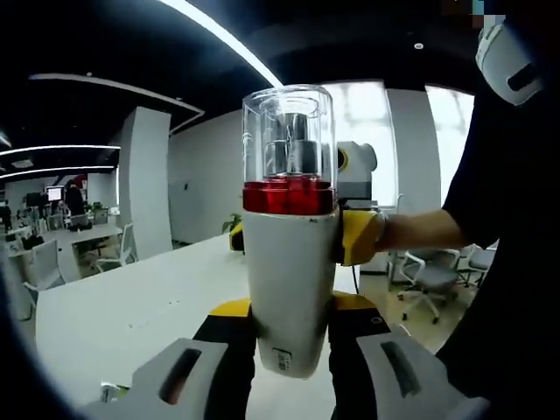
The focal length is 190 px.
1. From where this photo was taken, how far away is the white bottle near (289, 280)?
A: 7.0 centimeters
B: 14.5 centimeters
A
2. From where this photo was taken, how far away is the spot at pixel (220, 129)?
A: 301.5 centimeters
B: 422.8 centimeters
A
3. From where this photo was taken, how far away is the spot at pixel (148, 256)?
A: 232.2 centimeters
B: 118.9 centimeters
A
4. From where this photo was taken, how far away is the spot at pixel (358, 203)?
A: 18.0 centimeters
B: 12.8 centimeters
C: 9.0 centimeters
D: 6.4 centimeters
A
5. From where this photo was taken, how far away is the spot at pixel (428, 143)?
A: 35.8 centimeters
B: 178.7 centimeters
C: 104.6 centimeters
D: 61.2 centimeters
B
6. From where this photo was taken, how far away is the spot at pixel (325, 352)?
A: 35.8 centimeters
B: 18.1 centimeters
A
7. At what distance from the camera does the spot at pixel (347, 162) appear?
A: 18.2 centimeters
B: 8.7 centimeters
A
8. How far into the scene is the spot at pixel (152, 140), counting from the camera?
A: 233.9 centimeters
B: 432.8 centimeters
A
